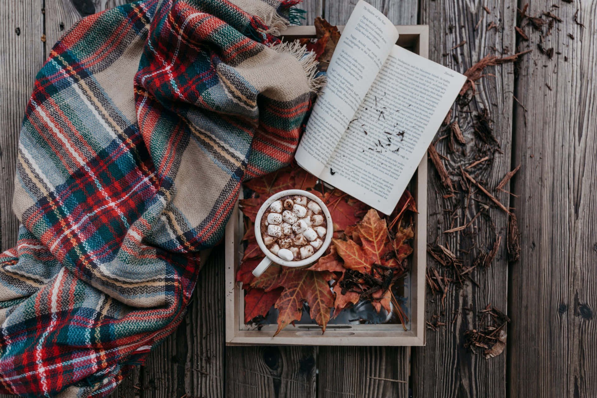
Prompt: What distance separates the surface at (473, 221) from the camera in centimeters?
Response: Maybe 60.7 centimetres.

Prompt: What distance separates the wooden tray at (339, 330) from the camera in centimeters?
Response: Maybe 57.2 centimetres.

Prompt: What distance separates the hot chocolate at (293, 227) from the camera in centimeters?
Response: Maybe 49.9 centimetres.

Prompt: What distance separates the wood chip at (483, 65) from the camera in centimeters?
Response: Maybe 59.8 centimetres.

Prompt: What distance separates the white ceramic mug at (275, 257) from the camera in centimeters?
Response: Maybe 49.3 centimetres.

